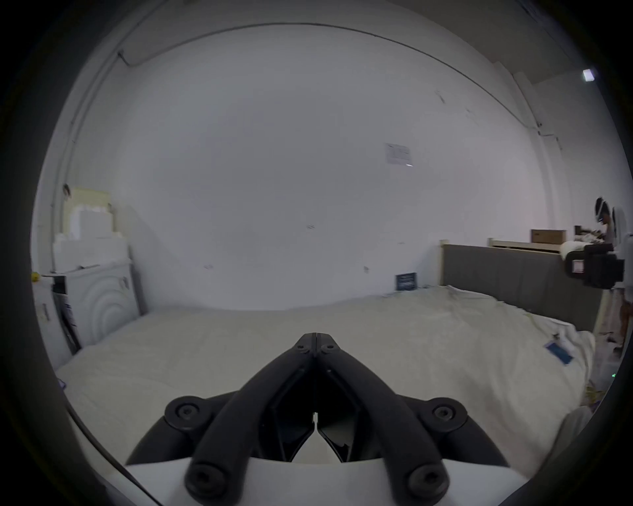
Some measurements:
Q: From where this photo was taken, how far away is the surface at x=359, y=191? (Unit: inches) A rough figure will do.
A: 44
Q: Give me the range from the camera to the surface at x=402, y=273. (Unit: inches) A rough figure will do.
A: 47
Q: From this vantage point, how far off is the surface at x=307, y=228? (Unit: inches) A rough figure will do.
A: 43
